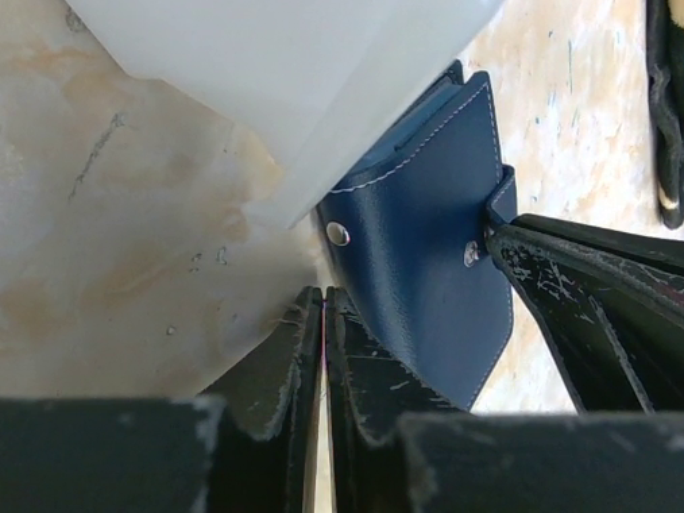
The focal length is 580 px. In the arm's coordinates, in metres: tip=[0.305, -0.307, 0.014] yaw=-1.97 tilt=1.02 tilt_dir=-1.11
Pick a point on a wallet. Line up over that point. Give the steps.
Wallet: pixel (408, 211)
Going straight down, the gripper lands at: (306, 296)
Gap right in the image ≈ 0.018 m
Gap up in the image ≈ 0.023 m
Image right, in the arm's axes = (cos(yaw), sin(yaw)) = (cos(-1.97), sin(-1.97)) = (-0.389, -0.921)
Image up, in the arm's axes = (-sin(yaw), cos(yaw)) = (0.921, -0.389)
Move = gap right × image right + gap up × image up = 0.018 × (-0.389, -0.921) + 0.023 × (0.921, -0.389) = (0.014, -0.026) m
Goal = tip + move = (0.305, -0.307) + (0.014, -0.026) = (0.319, -0.333) m
Length of the move = √(0.014² + (-0.026)²) = 0.030 m
Lined up to begin with (within 0.02 m)? 0.030 ≥ 0.02, so no
